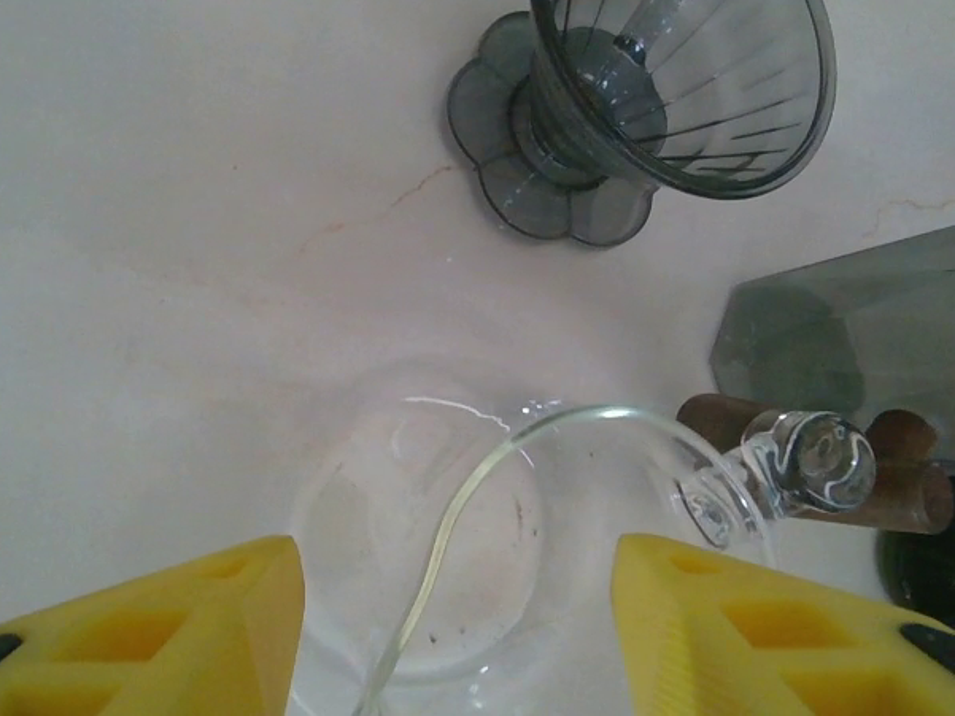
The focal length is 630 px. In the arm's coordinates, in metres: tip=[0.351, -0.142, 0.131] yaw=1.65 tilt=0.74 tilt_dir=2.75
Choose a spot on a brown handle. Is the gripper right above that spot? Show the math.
Brown handle: at (908, 497)
Spot straight below the gripper: (321, 512)
Error right in the picture ~ 0.135 m
Error up in the picture ~ 0.004 m
Picture right, in the arm's axes = (cos(yaw), sin(yaw)) = (cos(1.65), sin(1.65)) = (-0.079, 0.997)
Picture up, in the arm's axes = (-sin(yaw), cos(yaw)) = (-0.997, -0.079)
Move = error right * picture right + error up * picture up = 0.135 * (-0.079, 0.997) + 0.004 * (-0.997, -0.079) = (-0.015, 0.134) m
Goal = tip + move = (0.351, -0.142) + (-0.015, 0.134) = (0.336, -0.008) m
Length of the move = sqrt((-0.015)**2 + 0.134**2) = 0.135 m
Lined up (within 0.02 m)? 0.135 >= 0.02, so no
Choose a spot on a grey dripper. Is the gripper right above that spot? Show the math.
Grey dripper: at (661, 73)
Spot straight below the gripper: (321, 512)
Error right in the picture ~ 0.110 m
Error up in the picture ~ 0.152 m
Picture right, in the arm's axes = (cos(yaw), sin(yaw)) = (cos(1.65), sin(1.65)) = (-0.079, 0.997)
Picture up, in the arm's axes = (-sin(yaw), cos(yaw)) = (-0.997, -0.079)
Move = error right * picture right + error up * picture up = 0.110 * (-0.079, 0.997) + 0.152 * (-0.997, -0.079) = (-0.160, 0.098) m
Goal = tip + move = (0.351, -0.142) + (-0.160, 0.098) = (0.191, -0.044) m
Length of the move = sqrt((-0.160)**2 + 0.098**2) = 0.188 m
Lined up (within 0.02 m)? 0.188 >= 0.02, so no
